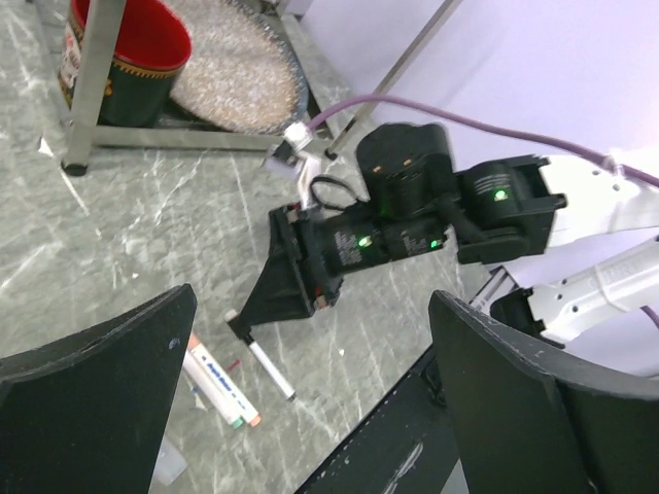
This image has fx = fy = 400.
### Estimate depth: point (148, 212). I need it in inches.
Roughly 17.1 in.

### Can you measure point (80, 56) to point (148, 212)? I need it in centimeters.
Estimated: 16.3 cm.

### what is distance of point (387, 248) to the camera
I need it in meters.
I'd estimate 0.351 m.

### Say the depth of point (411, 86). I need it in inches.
Approximately 32.2 in.

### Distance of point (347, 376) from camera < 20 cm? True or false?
False

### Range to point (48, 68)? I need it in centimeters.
Roughly 45.3 cm.

